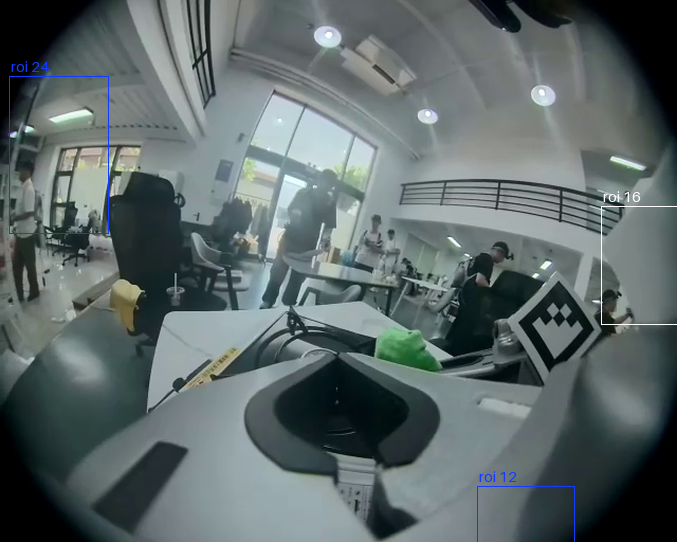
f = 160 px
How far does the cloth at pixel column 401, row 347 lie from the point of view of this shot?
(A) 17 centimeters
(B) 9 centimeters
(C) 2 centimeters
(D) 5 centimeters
A
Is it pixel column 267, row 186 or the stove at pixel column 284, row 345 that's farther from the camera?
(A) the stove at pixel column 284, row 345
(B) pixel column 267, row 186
B
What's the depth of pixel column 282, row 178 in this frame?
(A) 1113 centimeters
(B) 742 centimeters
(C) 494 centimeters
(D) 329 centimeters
D
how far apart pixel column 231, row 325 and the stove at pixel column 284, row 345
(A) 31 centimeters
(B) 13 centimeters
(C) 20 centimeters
C
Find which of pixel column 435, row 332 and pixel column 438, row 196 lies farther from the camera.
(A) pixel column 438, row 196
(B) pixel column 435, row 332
A
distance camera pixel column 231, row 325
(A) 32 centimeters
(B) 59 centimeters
A
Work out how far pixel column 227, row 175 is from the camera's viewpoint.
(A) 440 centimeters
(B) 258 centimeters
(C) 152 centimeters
B
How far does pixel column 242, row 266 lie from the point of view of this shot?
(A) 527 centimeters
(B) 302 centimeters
B
